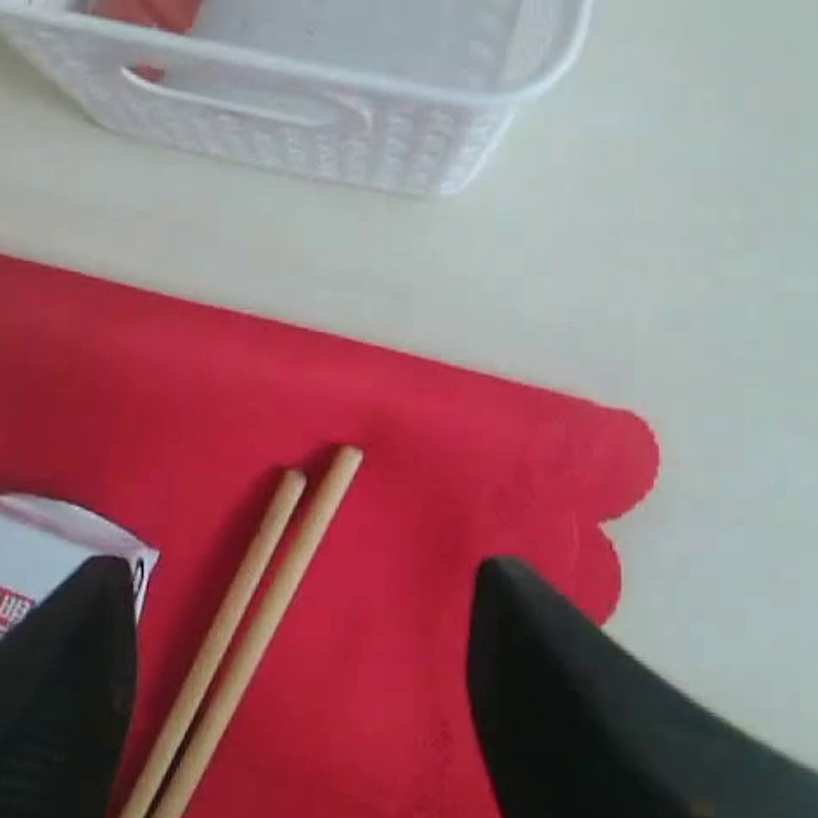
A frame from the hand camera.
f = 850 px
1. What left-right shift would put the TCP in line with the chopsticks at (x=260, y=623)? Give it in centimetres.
1.1 cm to the left, more or less.
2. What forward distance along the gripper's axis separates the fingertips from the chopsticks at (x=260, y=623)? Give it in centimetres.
9.8 cm.
